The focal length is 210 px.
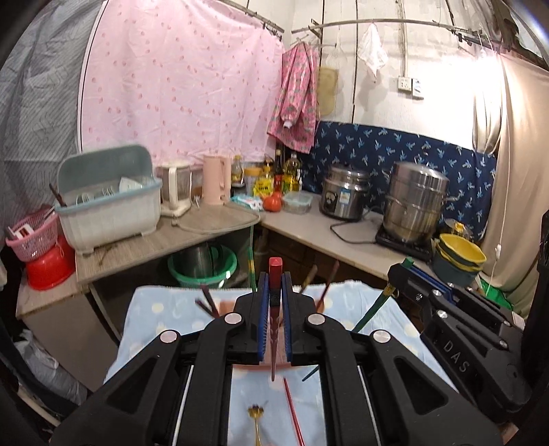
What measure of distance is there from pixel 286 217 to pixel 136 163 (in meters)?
0.735

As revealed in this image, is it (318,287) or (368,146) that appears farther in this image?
(368,146)

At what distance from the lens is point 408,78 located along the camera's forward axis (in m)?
0.861

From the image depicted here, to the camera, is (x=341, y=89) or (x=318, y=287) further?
(x=341, y=89)

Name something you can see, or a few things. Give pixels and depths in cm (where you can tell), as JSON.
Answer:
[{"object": "table", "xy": [154, 309], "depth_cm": 44.1}, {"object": "pink holder", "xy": [226, 305], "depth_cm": 34.8}, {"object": "gold spoon", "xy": [256, 417]}, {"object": "red chopstick", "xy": [273, 329]}]

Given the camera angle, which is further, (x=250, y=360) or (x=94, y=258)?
(x=94, y=258)

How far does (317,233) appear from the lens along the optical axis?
2.994 ft

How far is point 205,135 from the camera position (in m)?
0.989

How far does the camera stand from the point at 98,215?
48.3cm

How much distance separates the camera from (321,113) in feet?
4.324

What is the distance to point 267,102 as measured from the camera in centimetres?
122.7

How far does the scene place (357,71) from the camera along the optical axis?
1.072 metres

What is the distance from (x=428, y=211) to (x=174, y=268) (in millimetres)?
1164

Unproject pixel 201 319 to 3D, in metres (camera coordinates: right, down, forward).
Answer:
(-0.176, 0.232, 0.445)

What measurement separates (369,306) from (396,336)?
123 mm

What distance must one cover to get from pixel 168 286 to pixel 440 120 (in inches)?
69.49

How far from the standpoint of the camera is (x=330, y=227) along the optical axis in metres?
0.960

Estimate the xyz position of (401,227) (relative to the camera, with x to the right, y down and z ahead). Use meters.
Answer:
(0.531, 0.021, 0.776)
